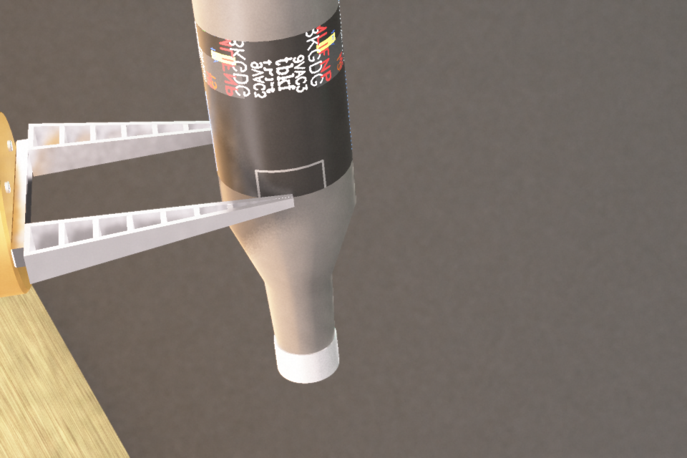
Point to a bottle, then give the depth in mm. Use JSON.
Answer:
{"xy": [282, 152], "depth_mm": 634}

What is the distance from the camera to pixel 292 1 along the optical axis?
1.960 feet

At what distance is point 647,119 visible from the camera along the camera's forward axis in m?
1.780

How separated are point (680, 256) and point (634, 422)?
0.198 meters

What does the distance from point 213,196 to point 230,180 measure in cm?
113.5

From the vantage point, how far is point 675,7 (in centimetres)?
180.8

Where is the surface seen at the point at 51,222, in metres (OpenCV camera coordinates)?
(-0.121, -0.003, 0.634)

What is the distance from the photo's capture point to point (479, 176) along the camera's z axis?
1.775 m

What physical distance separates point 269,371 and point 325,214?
1095mm

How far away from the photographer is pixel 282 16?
0.599 metres

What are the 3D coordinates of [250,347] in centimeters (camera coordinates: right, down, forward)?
(-10.6, 13.6, 174.4)

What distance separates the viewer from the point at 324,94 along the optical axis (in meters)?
0.628

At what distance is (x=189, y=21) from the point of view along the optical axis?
1.831m

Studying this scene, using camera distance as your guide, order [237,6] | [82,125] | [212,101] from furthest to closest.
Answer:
[82,125], [212,101], [237,6]

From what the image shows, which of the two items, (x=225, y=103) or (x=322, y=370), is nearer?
(x=225, y=103)

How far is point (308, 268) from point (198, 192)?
111.9 cm

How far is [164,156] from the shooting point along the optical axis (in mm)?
1797

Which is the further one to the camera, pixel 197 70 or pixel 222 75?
pixel 197 70
